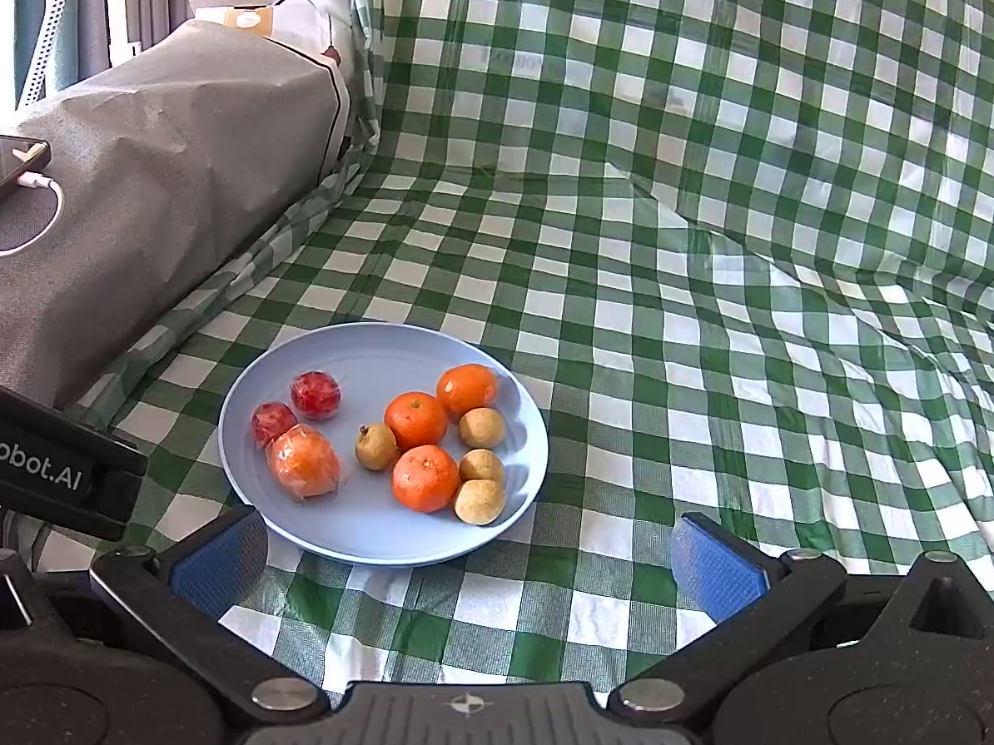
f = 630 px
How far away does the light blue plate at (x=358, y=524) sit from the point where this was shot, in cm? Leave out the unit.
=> 32.9
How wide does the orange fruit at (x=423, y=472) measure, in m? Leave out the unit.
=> 0.036
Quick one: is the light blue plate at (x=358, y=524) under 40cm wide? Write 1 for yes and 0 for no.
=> 1
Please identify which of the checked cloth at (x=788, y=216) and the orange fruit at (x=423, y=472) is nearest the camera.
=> orange fruit
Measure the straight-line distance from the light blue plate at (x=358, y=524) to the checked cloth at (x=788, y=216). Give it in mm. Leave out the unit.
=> 589
